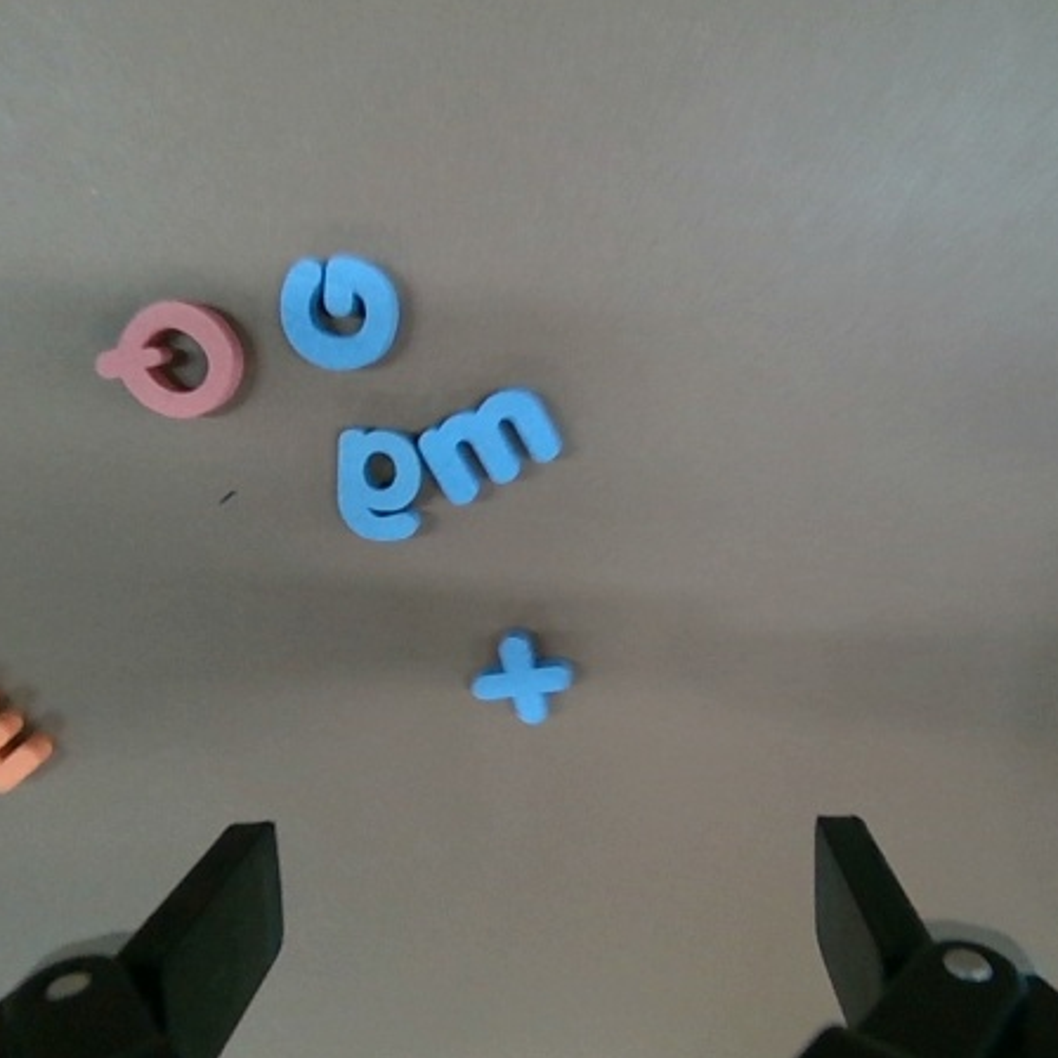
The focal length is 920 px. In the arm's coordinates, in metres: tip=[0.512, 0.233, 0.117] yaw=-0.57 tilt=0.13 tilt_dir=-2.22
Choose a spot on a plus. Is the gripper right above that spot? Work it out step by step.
Plus: at (525, 681)
Going straight down, the gripper lands at: (572, 597)
Gap right in the image ≈ -0.015 m
Gap up in the image ≈ -0.024 m
Image right, in the arm's axes = (cos(yaw), sin(yaw)) = (cos(-0.57), sin(-0.57)) = (0.842, -0.540)
Image up, in the arm's axes = (-sin(yaw), cos(yaw)) = (0.540, 0.842)
Move = gap right × image right + gap up × image up = -0.015 × (0.842, -0.540) + (-0.024) × (0.540, 0.842) = (-0.026, -0.012) m
New position = tip + move = (0.512, 0.233) + (-0.026, -0.012) = (0.486, 0.221) m
Length of the move = √((-0.026)² + (-0.012)²) = 0.029 m
Lined up (within 0.02 m)? 0.029 ≥ 0.02, so no
